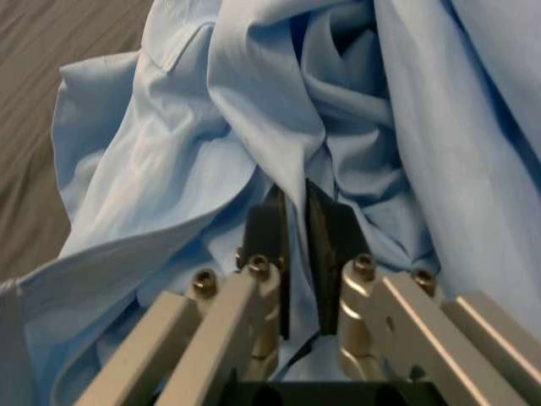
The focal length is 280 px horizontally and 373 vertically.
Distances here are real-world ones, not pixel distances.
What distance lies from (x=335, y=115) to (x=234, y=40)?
57 mm

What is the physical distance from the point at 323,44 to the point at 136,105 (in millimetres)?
114

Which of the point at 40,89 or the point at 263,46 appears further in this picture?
the point at 40,89

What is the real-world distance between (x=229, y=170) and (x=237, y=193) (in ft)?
0.039

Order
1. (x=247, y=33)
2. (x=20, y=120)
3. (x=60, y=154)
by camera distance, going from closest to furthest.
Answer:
1. (x=247, y=33)
2. (x=60, y=154)
3. (x=20, y=120)

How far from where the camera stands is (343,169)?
0.140m

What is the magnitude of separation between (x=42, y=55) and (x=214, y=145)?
1.305 ft

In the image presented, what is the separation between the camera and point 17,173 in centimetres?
29.2

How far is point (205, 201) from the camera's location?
0.143 m

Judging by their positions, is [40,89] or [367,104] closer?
[367,104]

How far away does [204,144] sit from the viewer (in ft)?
0.510

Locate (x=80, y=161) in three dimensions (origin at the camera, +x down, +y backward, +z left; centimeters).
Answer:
(-2.5, -21.2, 14.6)

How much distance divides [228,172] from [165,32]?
7.7 centimetres

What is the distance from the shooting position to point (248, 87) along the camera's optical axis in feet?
0.426

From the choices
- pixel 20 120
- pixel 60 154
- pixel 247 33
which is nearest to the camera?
pixel 247 33

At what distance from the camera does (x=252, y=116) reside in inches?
5.26

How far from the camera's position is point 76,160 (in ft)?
0.697

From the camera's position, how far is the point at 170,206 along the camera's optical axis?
149 millimetres

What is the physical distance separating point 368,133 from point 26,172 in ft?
1.124

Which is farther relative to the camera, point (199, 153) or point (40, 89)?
point (40, 89)

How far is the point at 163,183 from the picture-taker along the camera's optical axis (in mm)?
148

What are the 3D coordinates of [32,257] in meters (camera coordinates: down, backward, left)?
(0.035, -0.240, 0.208)

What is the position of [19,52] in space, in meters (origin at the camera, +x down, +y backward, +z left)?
(-0.170, -0.407, 0.371)
